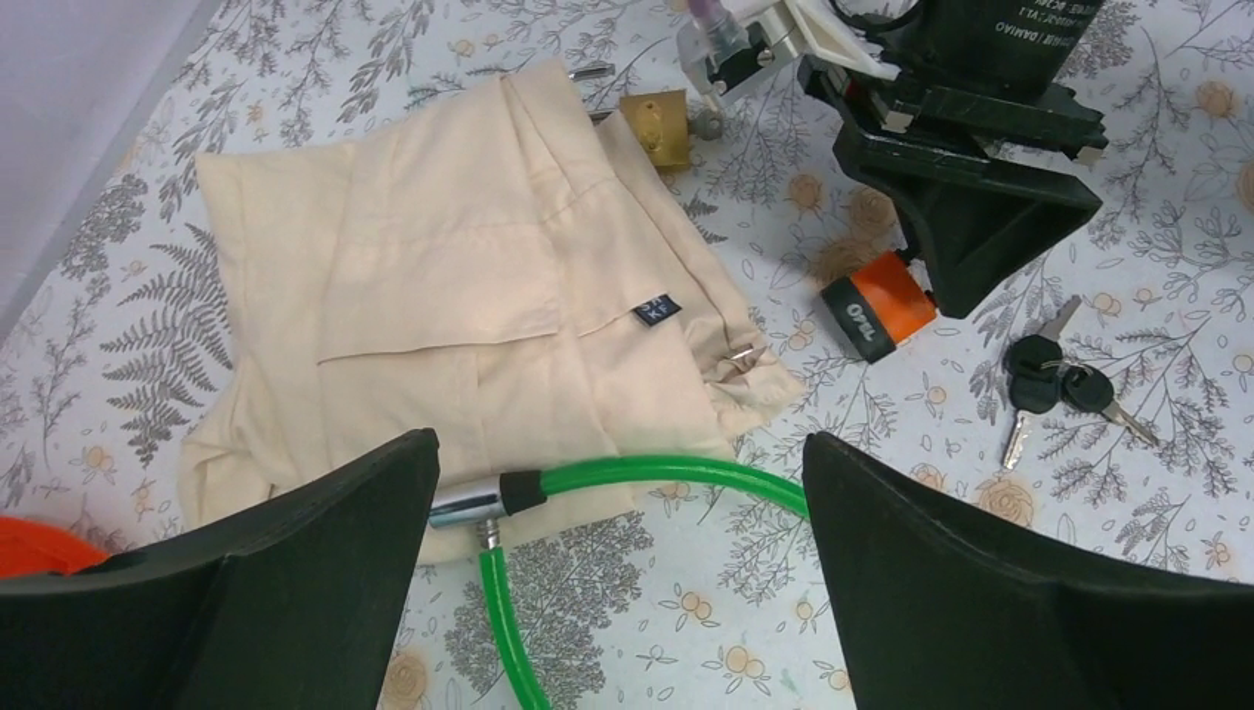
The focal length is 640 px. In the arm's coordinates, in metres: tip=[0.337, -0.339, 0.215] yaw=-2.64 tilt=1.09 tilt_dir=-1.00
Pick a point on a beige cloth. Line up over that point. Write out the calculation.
Beige cloth: pixel (445, 250)
Going straight down, the gripper lands at: (669, 472)
Offset right in the image ≈ -0.111 m
Offset up in the image ≈ 0.111 m
Image right, in the arm's axes = (cos(yaw), sin(yaw)) = (cos(-2.64), sin(-2.64)) = (-0.877, -0.481)
Image up, in the arm's axes = (-sin(yaw), cos(yaw)) = (0.481, -0.877)
Move = offset right * image right + offset up * image up = -0.111 * (-0.877, -0.481) + 0.111 * (0.481, -0.877) = (0.151, -0.044) m
Goal = tip + move = (0.337, -0.339) + (0.151, -0.044) = (0.488, -0.383) m
Length of the move = sqrt(0.151^2 + (-0.044)^2) = 0.157 m
Lined up to begin with (within 0.02 m)? 0.157 >= 0.02, so no
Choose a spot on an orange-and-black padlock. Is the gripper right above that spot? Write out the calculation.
Orange-and-black padlock: pixel (877, 302)
Going straight down, the gripper lands at: (669, 472)
Offset right in the image ≈ 0.105 m
Offset up in the image ≈ 0.084 m
Image right, in the arm's axes = (cos(yaw), sin(yaw)) = (cos(-2.64), sin(-2.64)) = (-0.877, -0.481)
Image up, in the arm's axes = (-sin(yaw), cos(yaw)) = (0.481, -0.877)
Move = offset right * image right + offset up * image up = 0.105 * (-0.877, -0.481) + 0.084 * (0.481, -0.877) = (-0.052, -0.124) m
Goal = tip + move = (0.337, -0.339) + (-0.052, -0.124) = (0.285, -0.463) m
Length of the move = sqrt((-0.052)^2 + (-0.124)^2) = 0.134 m
Lined up (within 0.02 m)? 0.134 >= 0.02, so no
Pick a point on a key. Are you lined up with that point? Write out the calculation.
Key: pixel (1086, 383)
Going straight down, the gripper lands at: (669, 472)
Offset right in the image ≈ 0.210 m
Offset up in the image ≈ 0.044 m
Image right, in the arm's axes = (cos(yaw), sin(yaw)) = (cos(-2.64), sin(-2.64)) = (-0.877, -0.481)
Image up, in the arm's axes = (-sin(yaw), cos(yaw)) = (0.481, -0.877)
Move = offset right * image right + offset up * image up = 0.210 * (-0.877, -0.481) + 0.044 * (0.481, -0.877) = (-0.163, -0.140) m
Goal = tip + move = (0.337, -0.339) + (-0.163, -0.140) = (0.174, -0.479) m
Length of the move = sqrt((-0.163)^2 + (-0.140)^2) = 0.215 m
Lined up (within 0.02 m)? 0.215 >= 0.02, so no
